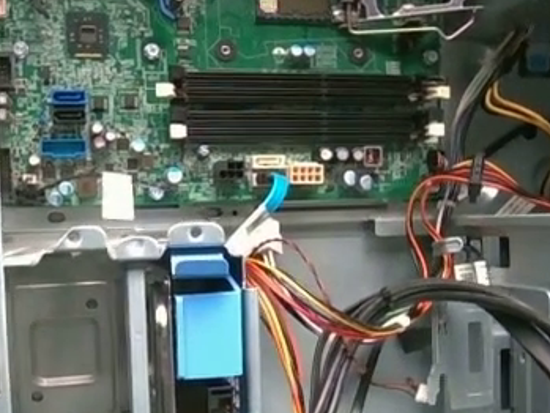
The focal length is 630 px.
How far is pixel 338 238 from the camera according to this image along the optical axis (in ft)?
1.227

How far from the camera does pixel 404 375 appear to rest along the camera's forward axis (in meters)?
0.387

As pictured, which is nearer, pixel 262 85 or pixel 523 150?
pixel 262 85

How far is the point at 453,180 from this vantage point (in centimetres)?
34.7

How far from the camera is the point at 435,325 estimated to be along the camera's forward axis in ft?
1.070

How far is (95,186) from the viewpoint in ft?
1.028

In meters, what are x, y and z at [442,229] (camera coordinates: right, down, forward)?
(0.093, 0.013, 0.361)

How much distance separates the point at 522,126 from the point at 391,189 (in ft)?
0.325

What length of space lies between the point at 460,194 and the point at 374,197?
5.1cm

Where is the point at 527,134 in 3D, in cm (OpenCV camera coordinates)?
(15.4, -4.3, 40.5)

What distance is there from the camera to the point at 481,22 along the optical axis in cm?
36.7

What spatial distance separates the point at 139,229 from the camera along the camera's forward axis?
33.8 cm

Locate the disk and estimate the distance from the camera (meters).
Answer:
(208, 327), 0.192 meters

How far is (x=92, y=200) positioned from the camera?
31.9 cm

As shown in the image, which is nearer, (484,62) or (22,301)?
(22,301)

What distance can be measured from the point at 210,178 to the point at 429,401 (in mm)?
163

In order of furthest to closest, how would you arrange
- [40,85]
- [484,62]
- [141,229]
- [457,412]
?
[484,62], [457,412], [141,229], [40,85]

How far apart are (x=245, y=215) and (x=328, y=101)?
3.06 inches
